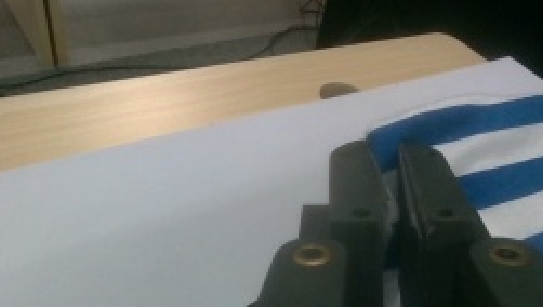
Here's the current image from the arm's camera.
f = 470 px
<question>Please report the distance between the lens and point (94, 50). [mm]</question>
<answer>1532 millimetres</answer>
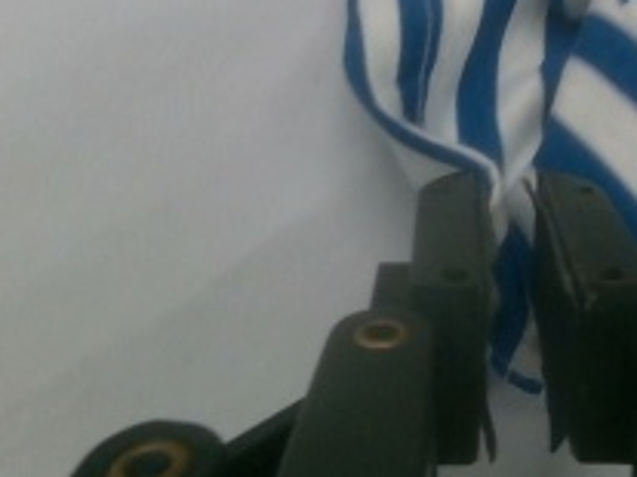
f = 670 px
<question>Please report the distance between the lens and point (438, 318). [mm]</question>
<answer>76 millimetres</answer>
